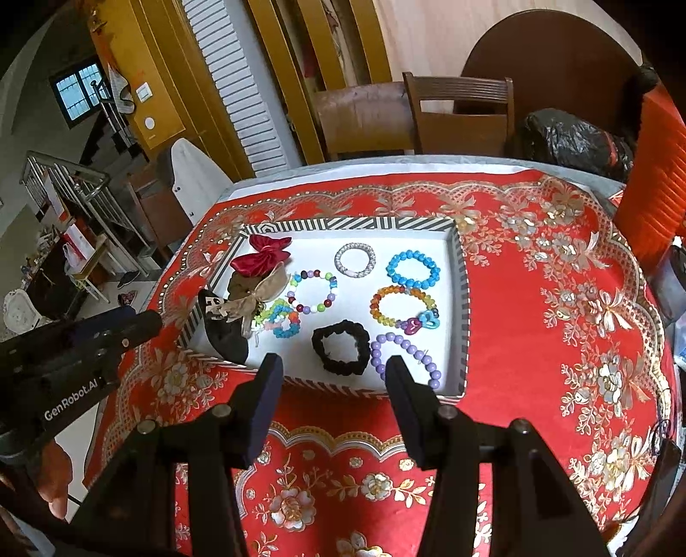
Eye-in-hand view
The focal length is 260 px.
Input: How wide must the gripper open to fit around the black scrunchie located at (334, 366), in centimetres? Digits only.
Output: 5.7
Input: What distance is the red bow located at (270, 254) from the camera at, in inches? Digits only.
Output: 13.8
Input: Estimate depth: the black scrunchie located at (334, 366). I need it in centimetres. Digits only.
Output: 25.1
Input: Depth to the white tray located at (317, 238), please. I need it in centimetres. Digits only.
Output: 38.7
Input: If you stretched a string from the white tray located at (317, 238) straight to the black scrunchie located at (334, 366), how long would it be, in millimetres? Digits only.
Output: 206
